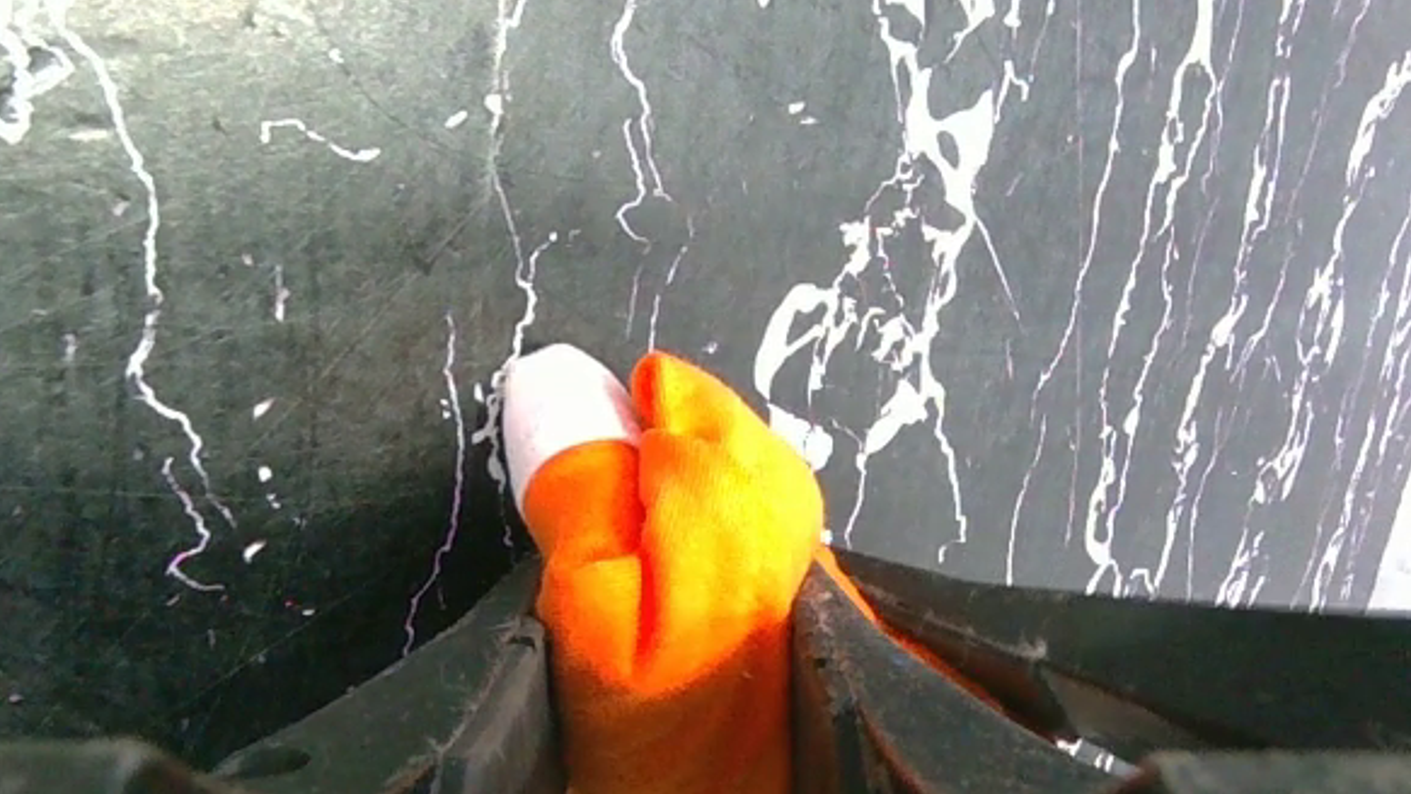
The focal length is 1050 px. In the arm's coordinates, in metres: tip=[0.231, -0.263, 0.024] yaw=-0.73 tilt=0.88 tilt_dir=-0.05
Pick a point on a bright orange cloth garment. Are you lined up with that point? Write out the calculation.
Bright orange cloth garment: pixel (676, 521)
Going straight down, the gripper lands at: (611, 538)
Offset right in the picture: about -0.018 m (as if seen from straight overhead; perspective puts the point's pixel right of the landing spot)
Offset up in the picture: about 0.020 m
Picture right, in the arm's axes = (cos(yaw), sin(yaw)) = (cos(-0.73), sin(-0.73)) = (0.745, -0.667)
Picture up, in the arm's axes = (-sin(yaw), cos(yaw)) = (0.667, 0.745)
Move = offset right * picture right + offset up * picture up = -0.018 * (0.745, -0.667) + 0.020 * (0.667, 0.745) = (0.000, 0.027) m
New position = tip + move = (0.231, -0.263) + (0.000, 0.027) = (0.231, -0.236) m
Length of the move = sqrt(0.000^2 + 0.027^2) = 0.027 m
Lined up (within 0.02 m)? 0.027 >= 0.02, so no
